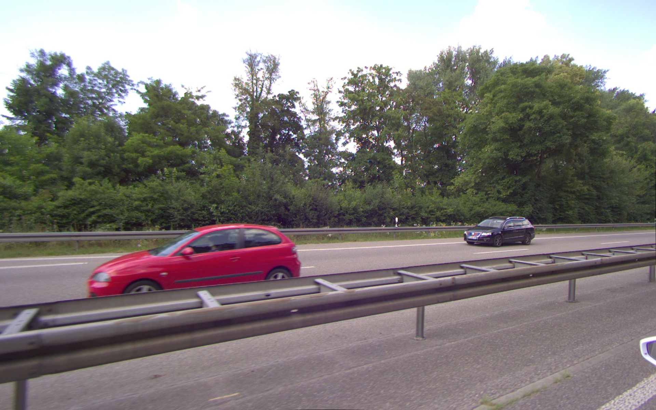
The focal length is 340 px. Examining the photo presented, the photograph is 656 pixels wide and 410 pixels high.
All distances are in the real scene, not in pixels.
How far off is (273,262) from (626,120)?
2472 inches

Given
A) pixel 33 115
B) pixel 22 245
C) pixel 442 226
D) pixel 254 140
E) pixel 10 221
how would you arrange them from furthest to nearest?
pixel 254 140 → pixel 33 115 → pixel 442 226 → pixel 10 221 → pixel 22 245

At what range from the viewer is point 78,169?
2473 cm

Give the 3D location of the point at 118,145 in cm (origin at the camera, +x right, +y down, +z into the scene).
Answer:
(-1817, -515, 2886)

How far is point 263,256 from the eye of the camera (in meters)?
6.72

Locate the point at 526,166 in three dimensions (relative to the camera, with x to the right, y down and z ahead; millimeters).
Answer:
(18411, -3681, 31604)

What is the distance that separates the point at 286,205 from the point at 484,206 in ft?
55.6

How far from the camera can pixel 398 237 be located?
65.6ft

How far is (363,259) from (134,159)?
25.0 meters

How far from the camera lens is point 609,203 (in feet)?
131

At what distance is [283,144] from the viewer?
44.7m

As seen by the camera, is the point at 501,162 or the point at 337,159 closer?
the point at 501,162

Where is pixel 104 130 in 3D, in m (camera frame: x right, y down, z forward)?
(-19.33, -6.31, 28.70)

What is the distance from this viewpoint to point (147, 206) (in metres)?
15.8

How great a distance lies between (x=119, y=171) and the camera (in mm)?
26532

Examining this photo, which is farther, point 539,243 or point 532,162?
point 532,162

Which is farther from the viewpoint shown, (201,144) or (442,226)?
(201,144)

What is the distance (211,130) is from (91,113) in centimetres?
1173

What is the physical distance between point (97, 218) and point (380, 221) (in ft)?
52.0

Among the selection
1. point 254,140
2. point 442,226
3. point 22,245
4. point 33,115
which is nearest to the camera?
point 22,245

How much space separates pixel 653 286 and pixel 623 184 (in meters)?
44.6

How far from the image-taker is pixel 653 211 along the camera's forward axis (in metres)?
46.0

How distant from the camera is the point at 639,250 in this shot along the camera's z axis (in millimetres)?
7199
